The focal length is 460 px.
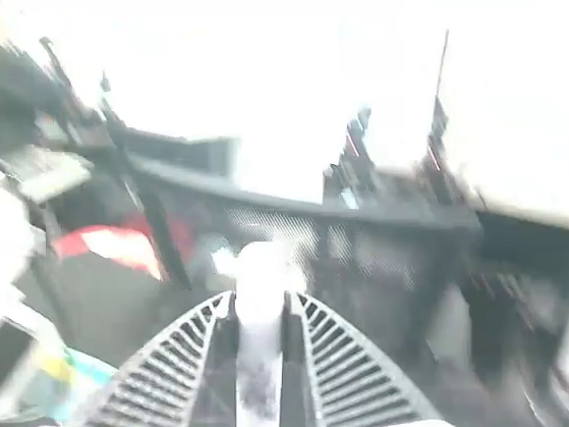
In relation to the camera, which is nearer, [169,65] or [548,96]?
[548,96]

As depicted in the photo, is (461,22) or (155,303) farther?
(461,22)

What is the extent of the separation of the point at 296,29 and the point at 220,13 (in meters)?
0.415

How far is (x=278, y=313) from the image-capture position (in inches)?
4.79

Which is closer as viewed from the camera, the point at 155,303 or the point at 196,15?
the point at 155,303

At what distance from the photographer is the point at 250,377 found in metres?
0.128

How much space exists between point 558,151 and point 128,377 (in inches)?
43.53

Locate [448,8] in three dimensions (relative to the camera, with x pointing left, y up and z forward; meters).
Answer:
(-0.442, 0.552, 1.258)

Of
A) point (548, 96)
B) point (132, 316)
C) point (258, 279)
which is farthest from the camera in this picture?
point (548, 96)

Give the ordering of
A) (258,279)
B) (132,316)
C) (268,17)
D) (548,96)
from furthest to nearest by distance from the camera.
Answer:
(268,17) → (548,96) → (132,316) → (258,279)

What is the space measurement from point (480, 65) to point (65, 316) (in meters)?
1.088

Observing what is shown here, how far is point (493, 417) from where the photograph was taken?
458 millimetres

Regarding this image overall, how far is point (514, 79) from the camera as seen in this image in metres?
1.087

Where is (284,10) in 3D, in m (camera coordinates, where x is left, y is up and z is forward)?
(0.000, 0.807, 1.854)

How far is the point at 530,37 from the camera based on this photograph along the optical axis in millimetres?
1051

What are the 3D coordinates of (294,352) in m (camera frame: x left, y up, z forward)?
(-0.003, -0.034, 0.113)

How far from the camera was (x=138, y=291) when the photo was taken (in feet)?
2.059

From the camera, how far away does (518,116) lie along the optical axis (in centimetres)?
107.4

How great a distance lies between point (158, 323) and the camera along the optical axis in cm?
56.4

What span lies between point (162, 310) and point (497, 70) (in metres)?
0.978

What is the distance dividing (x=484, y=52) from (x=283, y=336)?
1.225 metres

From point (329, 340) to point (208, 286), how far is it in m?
0.558

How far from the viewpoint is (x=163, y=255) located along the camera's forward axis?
0.693 meters
